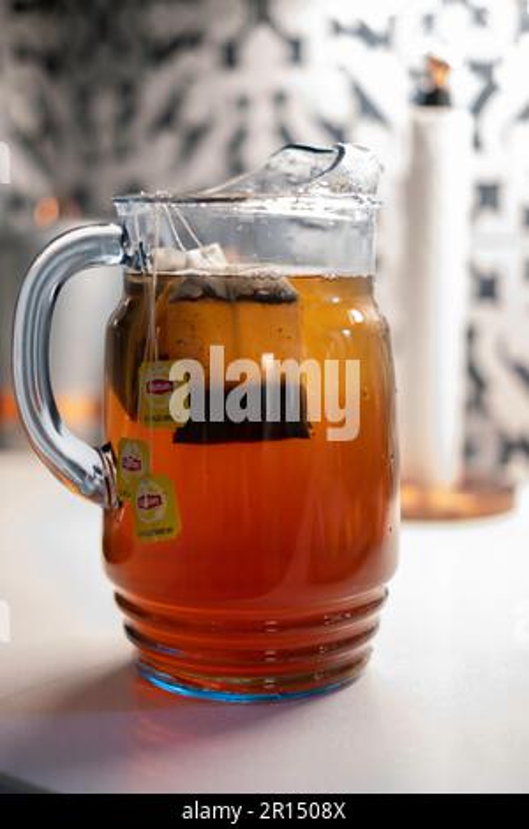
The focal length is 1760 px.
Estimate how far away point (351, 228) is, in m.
0.78
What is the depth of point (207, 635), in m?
0.75
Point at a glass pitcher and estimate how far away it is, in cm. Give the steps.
Position in the image: (237, 425)
Edges: (226, 187), (253, 695)
Size in pixels = √((253 − 226)² + (695 − 187)²) = 509 px
Real size ≈ 21.7 cm
Depth = focal length × real size / size in pixels = 1760 × 21.7 / 509 = 75.0 cm
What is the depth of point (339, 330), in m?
0.76
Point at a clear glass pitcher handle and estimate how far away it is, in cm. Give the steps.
Position in the image: (34, 358)
Edges: (62, 235), (62, 482)
Size in pixels = 482 − 235 = 247 px
Real size ≈ 10.9 cm
Depth = focal length × real size / size in pixels = 1760 × 10.9 / 247 = 77.7 cm
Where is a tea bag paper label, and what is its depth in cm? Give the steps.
Position in the image: (156, 394)
Edges: (156, 362), (156, 425)
Size in pixels = 425 − 362 = 63 px
Real size ≈ 2.7 cm
Depth = focal length × real size / size in pixels = 1760 × 2.7 / 63 = 75.4 cm
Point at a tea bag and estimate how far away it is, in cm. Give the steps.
Position in the image: (240, 337)
Edges: (216, 276), (263, 440)
Size in pixels = √((263 − 216)² + (440 − 276)²) = 171 px
Real size ≈ 7.2 cm
Depth = focal length × real size / size in pixels = 1760 × 7.2 / 171 = 74.1 cm
